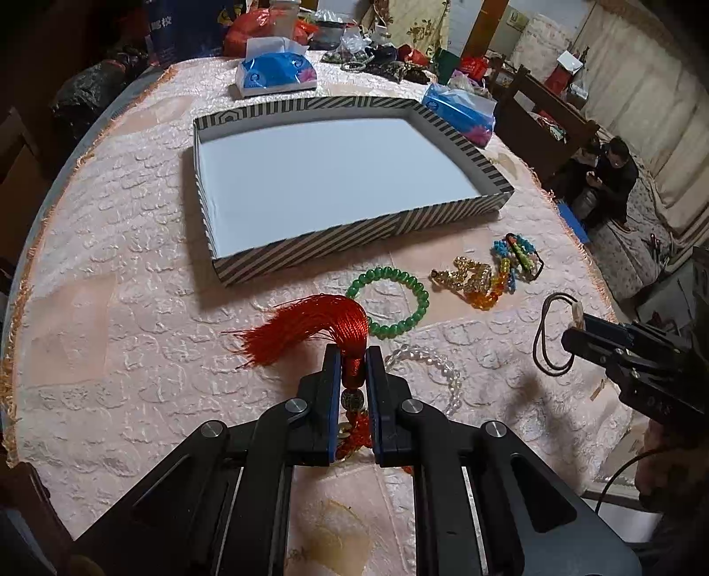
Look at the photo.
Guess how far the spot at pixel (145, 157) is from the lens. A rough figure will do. 24 centimetres
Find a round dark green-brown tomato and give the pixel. I can't tell, because I don't see any round dark green-brown tomato.
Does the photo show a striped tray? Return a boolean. true
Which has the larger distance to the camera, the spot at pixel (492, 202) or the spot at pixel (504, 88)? the spot at pixel (504, 88)
